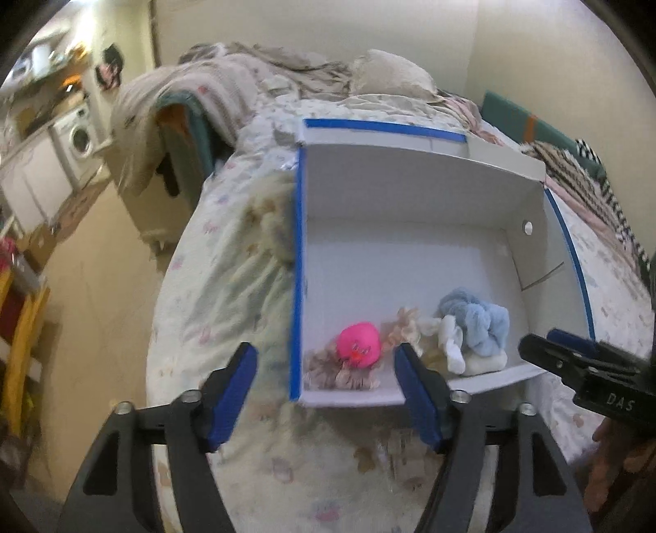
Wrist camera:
1. Now determine: the spot at pixel (501,372) or the spot at pixel (524,288), which is farther from the camera?
the spot at pixel (524,288)
2. How much farther away does the spot at pixel (144,233) sit than the spot at pixel (146,352) in meters?
around 0.116 meters
3. Estimate depth: the spot at pixel (458,281). (in meters)
around 0.307 meters
4. Which object has the greater depth, the spot at pixel (451,283) or the spot at pixel (437,95)?
the spot at pixel (437,95)
5. Estimate the distance that separates the spot at pixel (146,352) and the spot at pixel (501,372). (in meters)
around 1.028 meters
